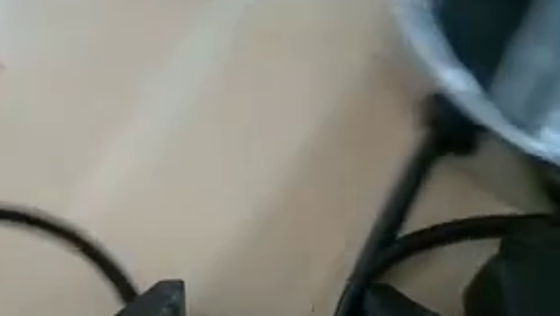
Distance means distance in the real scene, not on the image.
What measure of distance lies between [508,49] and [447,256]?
0.037 m

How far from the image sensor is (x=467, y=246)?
115 millimetres

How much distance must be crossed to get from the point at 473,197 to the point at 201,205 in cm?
5.0

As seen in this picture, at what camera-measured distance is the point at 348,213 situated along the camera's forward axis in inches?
4.69

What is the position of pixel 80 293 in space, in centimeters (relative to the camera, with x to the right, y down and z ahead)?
(-3.7, 2.5, 11.4)

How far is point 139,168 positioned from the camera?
0.126 metres

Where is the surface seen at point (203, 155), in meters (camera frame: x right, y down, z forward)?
(-0.016, 0.000, 0.127)

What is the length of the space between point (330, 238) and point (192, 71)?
48 mm

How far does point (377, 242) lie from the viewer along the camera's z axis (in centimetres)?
11.4

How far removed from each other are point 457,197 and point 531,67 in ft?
0.083

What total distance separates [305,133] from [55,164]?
0.052 meters

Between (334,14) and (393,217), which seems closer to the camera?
(393,217)

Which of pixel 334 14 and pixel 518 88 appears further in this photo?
pixel 334 14

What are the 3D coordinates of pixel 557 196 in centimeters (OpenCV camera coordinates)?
(4.8, 0.7, 11.9)

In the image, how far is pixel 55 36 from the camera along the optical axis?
0.144 m

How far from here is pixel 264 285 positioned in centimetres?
11.3

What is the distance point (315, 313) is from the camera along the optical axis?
4.35 inches

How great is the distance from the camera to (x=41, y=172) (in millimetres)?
127

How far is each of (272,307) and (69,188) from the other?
4.8 cm

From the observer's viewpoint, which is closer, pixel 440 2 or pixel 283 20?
pixel 440 2

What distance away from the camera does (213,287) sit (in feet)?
0.372
